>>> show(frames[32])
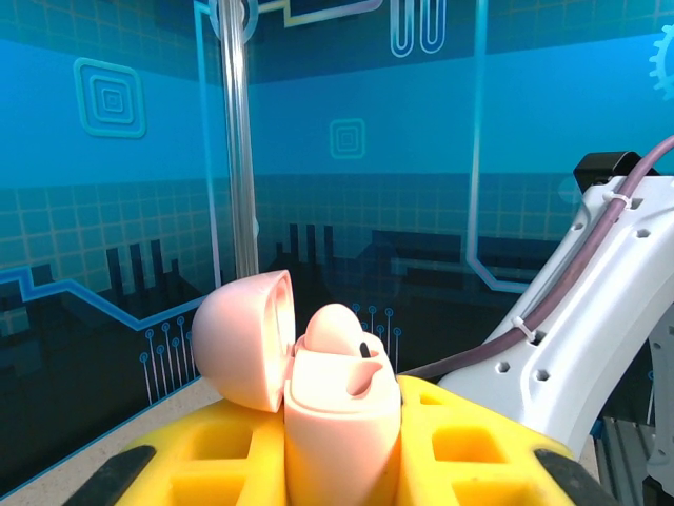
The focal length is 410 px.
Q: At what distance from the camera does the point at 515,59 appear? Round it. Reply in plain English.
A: Close to 64 cm.
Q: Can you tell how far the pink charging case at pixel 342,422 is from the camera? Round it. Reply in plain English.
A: About 6 cm from the camera.
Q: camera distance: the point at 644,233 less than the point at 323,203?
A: yes
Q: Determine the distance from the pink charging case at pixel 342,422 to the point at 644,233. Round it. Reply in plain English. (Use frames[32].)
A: Close to 22 cm.
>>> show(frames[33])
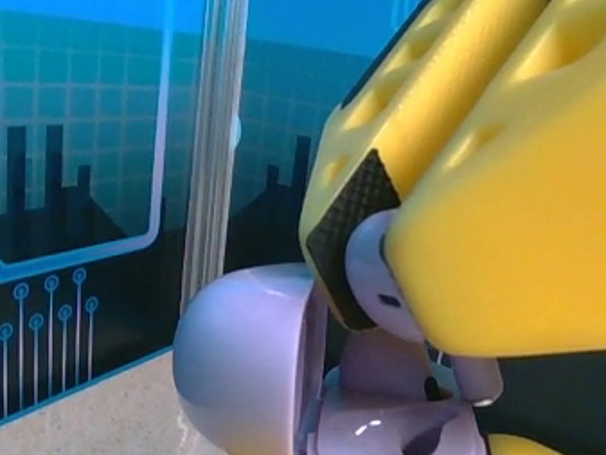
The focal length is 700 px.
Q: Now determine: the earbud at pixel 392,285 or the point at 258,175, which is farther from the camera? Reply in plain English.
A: Farther: the point at 258,175
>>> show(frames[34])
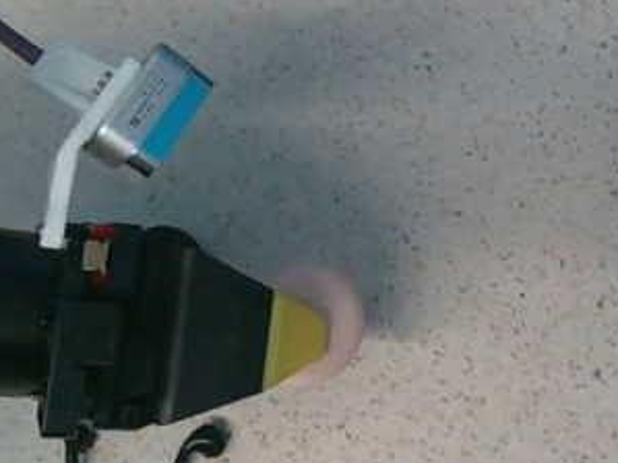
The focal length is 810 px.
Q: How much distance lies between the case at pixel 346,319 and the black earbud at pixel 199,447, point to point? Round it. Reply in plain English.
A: Approximately 10 cm.
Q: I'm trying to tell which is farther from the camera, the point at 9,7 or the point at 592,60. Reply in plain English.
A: The farther one is the point at 9,7.
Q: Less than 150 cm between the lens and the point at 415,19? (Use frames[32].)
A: yes
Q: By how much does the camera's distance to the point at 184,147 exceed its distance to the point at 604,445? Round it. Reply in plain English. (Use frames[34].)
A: By about 15 cm.
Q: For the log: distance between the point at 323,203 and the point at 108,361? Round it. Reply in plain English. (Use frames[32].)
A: Somewhere around 48 cm.
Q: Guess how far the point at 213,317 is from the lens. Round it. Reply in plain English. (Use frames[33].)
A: 8 cm from the camera.
